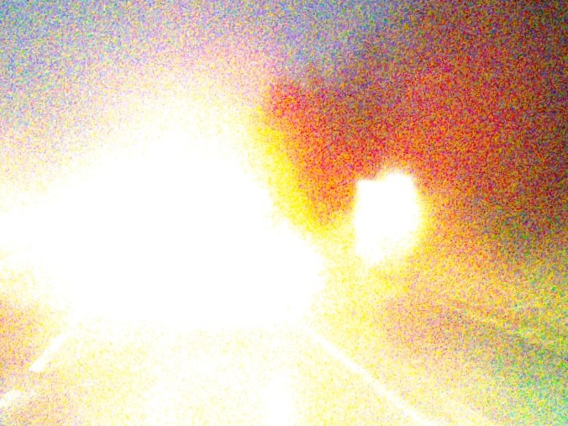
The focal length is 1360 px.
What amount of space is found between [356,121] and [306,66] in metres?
2.13

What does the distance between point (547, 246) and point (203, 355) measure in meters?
14.3

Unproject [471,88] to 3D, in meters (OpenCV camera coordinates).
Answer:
(5.42, -3.43, 39.54)

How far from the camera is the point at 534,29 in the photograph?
33.7 meters

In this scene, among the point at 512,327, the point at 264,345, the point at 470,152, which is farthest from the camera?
the point at 470,152

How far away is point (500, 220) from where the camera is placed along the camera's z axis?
1469 inches

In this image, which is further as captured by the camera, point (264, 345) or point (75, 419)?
point (264, 345)

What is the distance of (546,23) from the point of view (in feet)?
103

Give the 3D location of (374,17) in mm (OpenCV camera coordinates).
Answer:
(2643, -5473, 39967)

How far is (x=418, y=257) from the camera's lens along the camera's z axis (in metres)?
40.2

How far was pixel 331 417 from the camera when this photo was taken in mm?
10893

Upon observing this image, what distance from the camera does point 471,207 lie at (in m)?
39.1

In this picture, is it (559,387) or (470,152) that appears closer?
(559,387)

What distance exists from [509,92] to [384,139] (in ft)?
15.1

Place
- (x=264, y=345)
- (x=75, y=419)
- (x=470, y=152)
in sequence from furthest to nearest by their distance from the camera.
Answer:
1. (x=470, y=152)
2. (x=264, y=345)
3. (x=75, y=419)

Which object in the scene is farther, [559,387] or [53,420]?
[559,387]

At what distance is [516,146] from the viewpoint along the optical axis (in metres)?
37.6

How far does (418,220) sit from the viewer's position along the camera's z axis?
40.2m

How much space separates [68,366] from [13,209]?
4028 centimetres

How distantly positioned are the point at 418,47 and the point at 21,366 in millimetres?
27522

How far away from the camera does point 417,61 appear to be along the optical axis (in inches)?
1575

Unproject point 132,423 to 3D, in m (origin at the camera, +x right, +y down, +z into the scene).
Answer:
(-1.15, 1.52, 10.23)

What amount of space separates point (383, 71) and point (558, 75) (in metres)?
8.07
